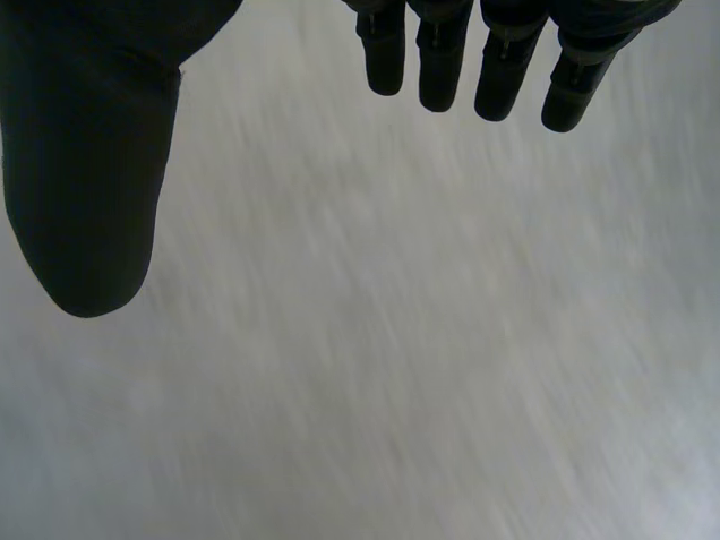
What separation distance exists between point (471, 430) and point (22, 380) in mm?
739

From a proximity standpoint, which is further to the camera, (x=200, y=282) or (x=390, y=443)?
(x=390, y=443)

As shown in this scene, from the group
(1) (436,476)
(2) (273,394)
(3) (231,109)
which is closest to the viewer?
(3) (231,109)

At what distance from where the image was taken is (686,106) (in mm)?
826

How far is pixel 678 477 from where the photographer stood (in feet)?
3.840

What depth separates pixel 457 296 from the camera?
77.1 centimetres

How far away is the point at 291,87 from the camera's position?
58.9 cm

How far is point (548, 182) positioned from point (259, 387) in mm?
592

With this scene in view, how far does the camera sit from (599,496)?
3.531 feet

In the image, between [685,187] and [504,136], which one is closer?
[504,136]

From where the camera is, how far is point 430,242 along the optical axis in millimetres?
726

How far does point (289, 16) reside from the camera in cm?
56.5

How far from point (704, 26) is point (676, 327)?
1.995 ft

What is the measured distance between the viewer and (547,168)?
2.510 feet

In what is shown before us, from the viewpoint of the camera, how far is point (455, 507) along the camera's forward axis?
2.993ft

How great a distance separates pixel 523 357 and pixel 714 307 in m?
0.533

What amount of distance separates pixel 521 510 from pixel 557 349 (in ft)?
1.282

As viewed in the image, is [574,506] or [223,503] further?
[574,506]

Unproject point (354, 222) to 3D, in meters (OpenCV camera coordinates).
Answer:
(-0.008, -0.072, 0.672)

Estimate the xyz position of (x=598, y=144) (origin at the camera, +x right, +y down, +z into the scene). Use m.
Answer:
(0.422, -0.223, 0.786)

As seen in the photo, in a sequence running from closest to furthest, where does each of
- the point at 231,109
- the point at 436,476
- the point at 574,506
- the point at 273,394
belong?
the point at 231,109, the point at 273,394, the point at 436,476, the point at 574,506

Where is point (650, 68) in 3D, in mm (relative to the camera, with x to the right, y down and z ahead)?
(509, -354, 775)

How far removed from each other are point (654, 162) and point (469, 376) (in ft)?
1.754
